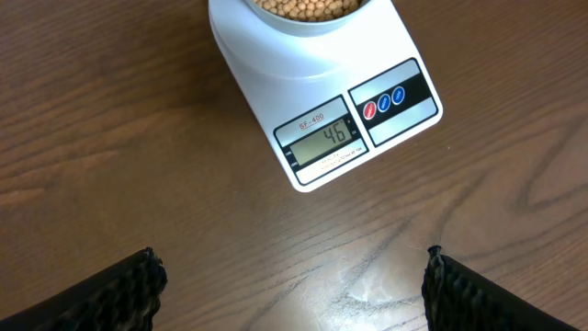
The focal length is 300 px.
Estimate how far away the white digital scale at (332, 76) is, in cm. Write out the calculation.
Real span ≈ 15.1 cm
Opposite edges: (248, 102), (401, 20)
Apparent span = √((401 - 248)² + (102 - 20)²) = 174 px
Depth = focal length · real span / apparent span = 300 · 15.1 / 174 = 26.0 cm
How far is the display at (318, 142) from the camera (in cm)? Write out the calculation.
Real span ≈ 5.2 cm
Opposite edges: (294, 156), (347, 128)
Apparent span = √((347 - 294)² + (156 - 128)²) = 60 px
Depth = focal length · real span / apparent span = 300 · 5.2 / 60 = 26.0 cm
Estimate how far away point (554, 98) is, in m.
0.287
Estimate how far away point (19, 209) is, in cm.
26.0
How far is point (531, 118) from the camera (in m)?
0.285
